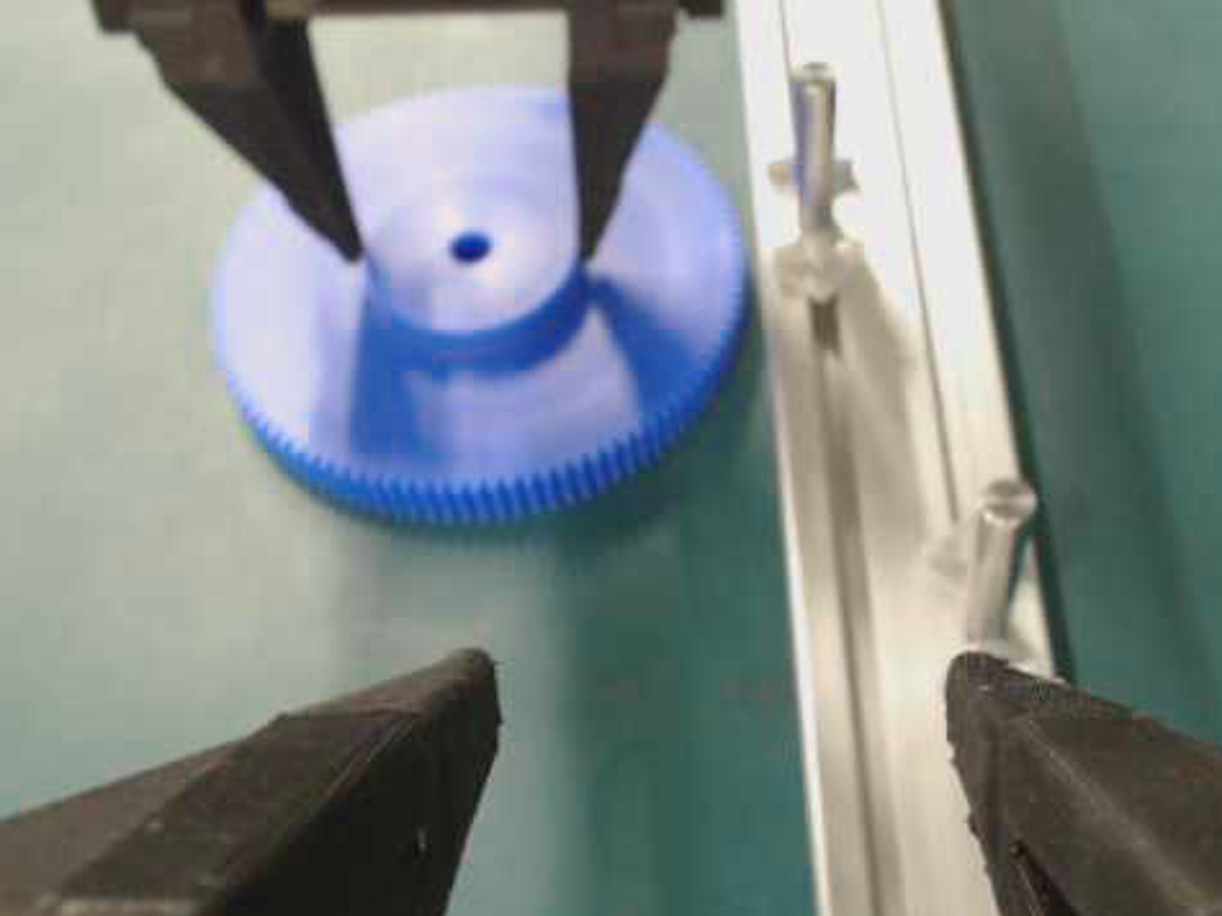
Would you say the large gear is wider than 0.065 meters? yes
